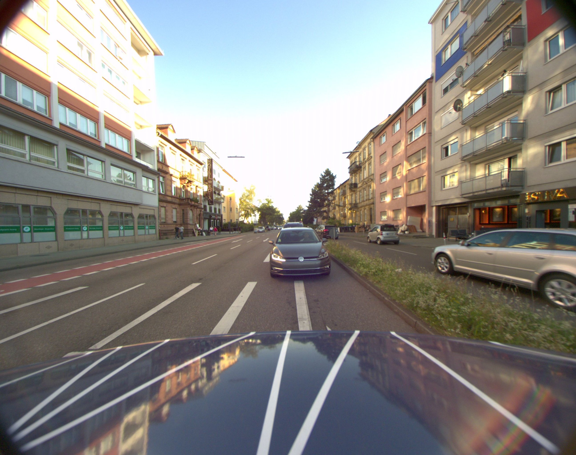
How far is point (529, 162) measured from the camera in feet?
38.7

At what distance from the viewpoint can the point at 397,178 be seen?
86.9 feet

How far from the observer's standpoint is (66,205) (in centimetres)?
1416

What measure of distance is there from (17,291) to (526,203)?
76.1 feet

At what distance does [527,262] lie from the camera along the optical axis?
12.9 ft

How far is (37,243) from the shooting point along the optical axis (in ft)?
41.1

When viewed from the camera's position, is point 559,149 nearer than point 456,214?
Yes

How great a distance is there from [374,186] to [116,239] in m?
34.1

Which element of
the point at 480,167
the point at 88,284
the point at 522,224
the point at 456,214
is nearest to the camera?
the point at 88,284

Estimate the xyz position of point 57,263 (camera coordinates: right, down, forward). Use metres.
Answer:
(-12.21, 1.80, 10.67)

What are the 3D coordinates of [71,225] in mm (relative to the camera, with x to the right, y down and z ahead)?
(-16115, -302, 14955)

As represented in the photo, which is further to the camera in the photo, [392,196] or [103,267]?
[392,196]

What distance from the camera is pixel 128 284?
6.30 meters

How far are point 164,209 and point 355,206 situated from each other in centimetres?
3304

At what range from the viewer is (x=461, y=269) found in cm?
545

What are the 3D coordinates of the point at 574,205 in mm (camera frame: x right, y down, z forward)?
(14328, -1236, 10153)

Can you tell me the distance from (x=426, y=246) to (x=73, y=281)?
19040mm

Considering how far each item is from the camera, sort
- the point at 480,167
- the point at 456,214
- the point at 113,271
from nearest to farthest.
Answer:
the point at 113,271 → the point at 480,167 → the point at 456,214

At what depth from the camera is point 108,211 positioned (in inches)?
687

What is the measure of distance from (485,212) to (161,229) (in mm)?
32252

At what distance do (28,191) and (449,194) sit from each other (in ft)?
98.8

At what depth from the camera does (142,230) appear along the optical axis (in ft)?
70.8

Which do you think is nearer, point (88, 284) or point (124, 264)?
point (88, 284)
